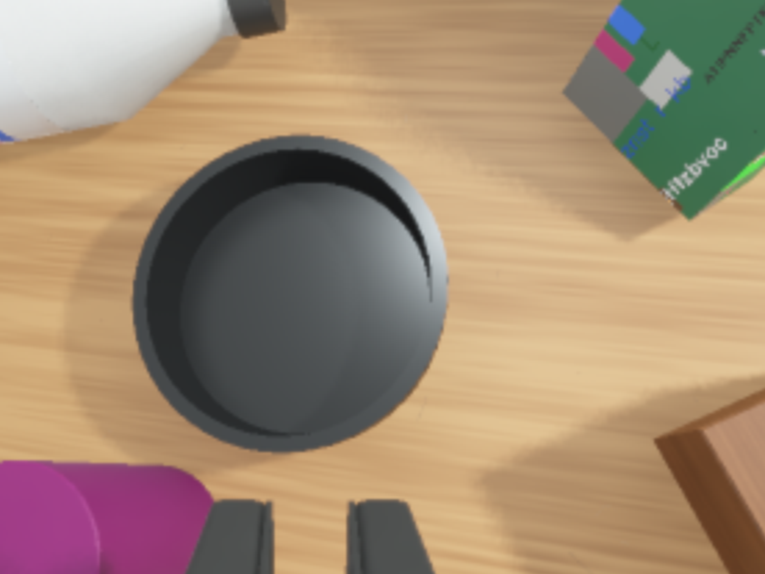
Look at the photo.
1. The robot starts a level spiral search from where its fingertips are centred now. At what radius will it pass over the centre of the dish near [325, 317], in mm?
74
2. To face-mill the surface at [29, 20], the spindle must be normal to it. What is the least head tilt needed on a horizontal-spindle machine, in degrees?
59
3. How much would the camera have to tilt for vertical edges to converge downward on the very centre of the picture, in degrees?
16
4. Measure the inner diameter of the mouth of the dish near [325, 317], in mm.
88
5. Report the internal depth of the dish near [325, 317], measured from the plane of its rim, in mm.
22
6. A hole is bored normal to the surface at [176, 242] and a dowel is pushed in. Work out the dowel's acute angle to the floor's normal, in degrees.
84
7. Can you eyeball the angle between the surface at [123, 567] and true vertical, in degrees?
0
